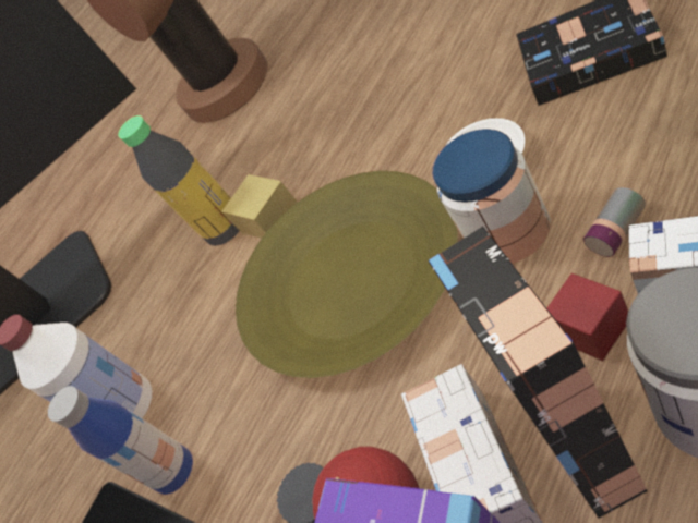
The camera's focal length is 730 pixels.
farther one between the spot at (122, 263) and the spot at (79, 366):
The spot at (122, 263)
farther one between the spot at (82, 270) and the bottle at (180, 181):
The spot at (82, 270)
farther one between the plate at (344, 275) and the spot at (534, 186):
The plate at (344, 275)
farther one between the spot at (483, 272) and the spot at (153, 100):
The spot at (153, 100)
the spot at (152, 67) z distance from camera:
1.18 m
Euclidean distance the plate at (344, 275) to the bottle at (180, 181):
0.20 m
